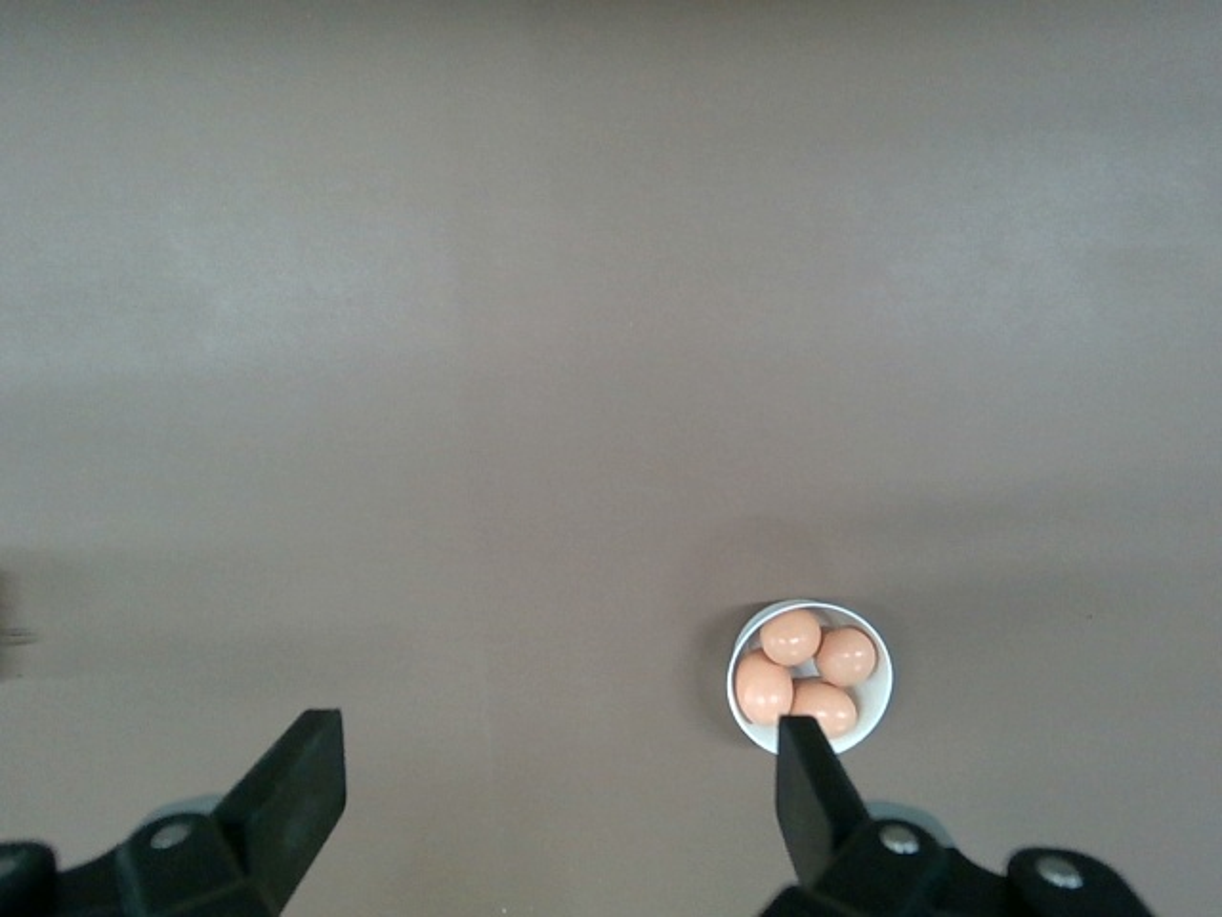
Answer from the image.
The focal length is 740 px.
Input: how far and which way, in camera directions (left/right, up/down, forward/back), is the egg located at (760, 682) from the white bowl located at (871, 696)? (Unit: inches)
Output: left by 3.2 inches; up by 0.5 inches; back by 0.3 inches
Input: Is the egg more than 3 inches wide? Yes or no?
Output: no
